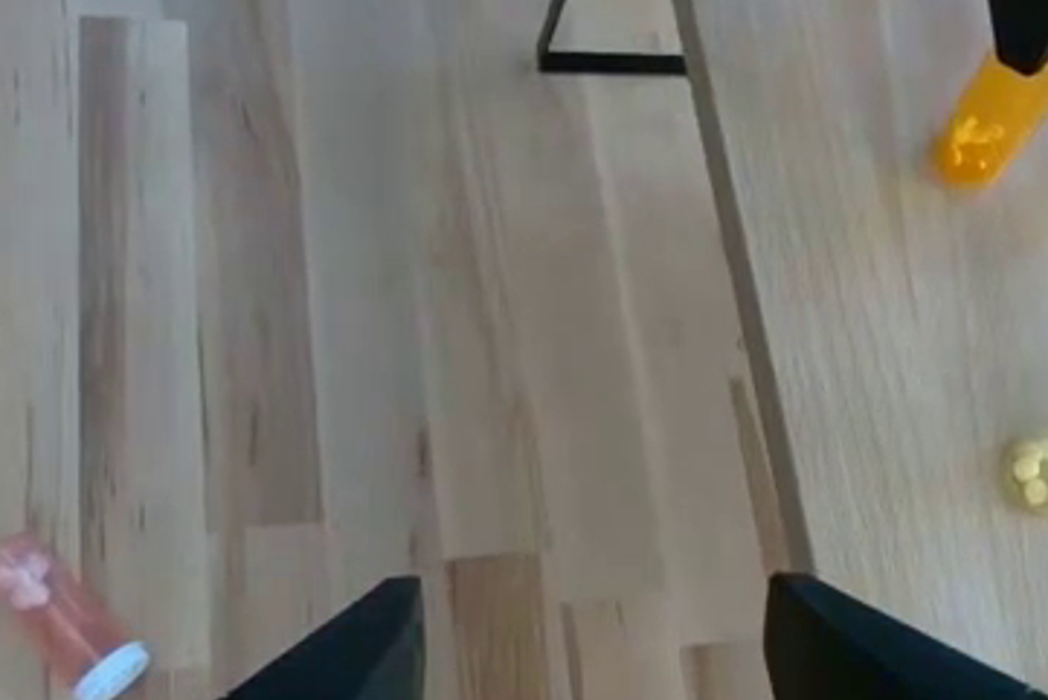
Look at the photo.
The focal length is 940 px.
If this photo were placed immediately to the right of another photo, would the pink bottle at x=91, y=654 be closer to the join than to this photo's outer edge? Return JSON.
Answer: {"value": "yes"}
Which side edge, right or left, would the pink bottle at x=91, y=654 leave the frame through if it took the longest horizontal path out? Return JSON.
Answer: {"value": "right"}
